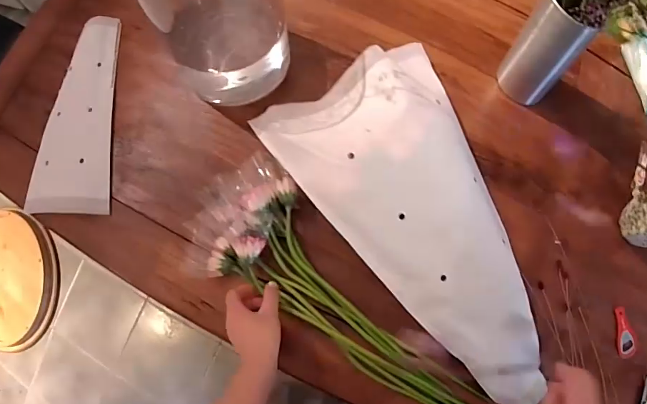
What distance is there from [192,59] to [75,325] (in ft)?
3.943

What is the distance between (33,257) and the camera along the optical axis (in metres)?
1.388

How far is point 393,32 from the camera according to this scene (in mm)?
713

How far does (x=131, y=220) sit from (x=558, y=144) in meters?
0.728

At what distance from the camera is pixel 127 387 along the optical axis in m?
1.347

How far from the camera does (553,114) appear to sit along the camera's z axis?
0.691 m

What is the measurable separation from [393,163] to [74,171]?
0.528 m

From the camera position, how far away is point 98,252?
658 mm

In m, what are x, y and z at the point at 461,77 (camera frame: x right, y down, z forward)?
(0.235, -0.213, 0.703)

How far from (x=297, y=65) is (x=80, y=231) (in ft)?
1.528

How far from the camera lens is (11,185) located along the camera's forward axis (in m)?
0.681

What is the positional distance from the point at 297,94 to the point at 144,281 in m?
0.389

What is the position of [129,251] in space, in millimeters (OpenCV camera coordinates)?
(-311, 78, 655)

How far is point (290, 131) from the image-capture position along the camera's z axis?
617 millimetres

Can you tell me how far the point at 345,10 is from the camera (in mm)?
726

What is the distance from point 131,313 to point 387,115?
1196mm

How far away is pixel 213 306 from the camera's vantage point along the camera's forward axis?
0.620 m

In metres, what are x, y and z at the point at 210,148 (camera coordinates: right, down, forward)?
(-0.184, -0.089, 0.697)
